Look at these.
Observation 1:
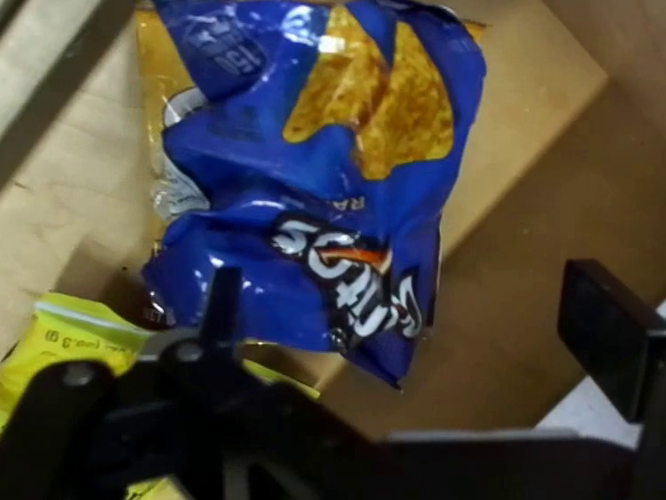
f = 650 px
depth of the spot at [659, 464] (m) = 0.09
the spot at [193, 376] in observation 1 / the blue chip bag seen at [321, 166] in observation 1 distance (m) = 0.09
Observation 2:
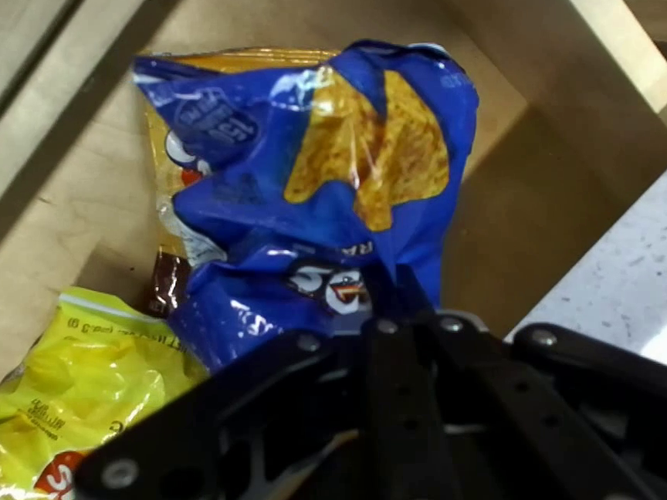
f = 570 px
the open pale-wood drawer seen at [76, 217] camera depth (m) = 0.25
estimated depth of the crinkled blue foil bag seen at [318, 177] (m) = 0.14
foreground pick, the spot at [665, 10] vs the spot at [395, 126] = spot at [395, 126]
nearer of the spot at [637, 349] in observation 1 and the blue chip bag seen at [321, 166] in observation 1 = spot at [637, 349] in observation 1
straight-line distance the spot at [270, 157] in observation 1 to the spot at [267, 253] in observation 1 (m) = 0.03
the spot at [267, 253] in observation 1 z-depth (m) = 0.18
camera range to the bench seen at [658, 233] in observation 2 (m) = 0.16
